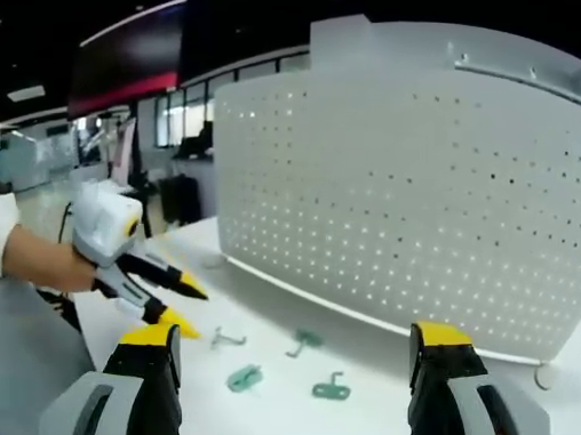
The extra depth of point (x=278, y=338) over point (x=379, y=152) is 4.5 cm.
The extra depth of point (x=182, y=230) over point (x=381, y=246) is 37.6 cm.
The extra depth of point (x=276, y=154) over point (x=390, y=385) is 14.0 cm.
Point (x=451, y=126) is at a depth of 21.5 cm.
Straight-line distance, point (x=390, y=385) to point (x=276, y=154): 37.3 cm.
Point (x=182, y=230) and point (x=451, y=126) sit about 70.7 cm from each other.
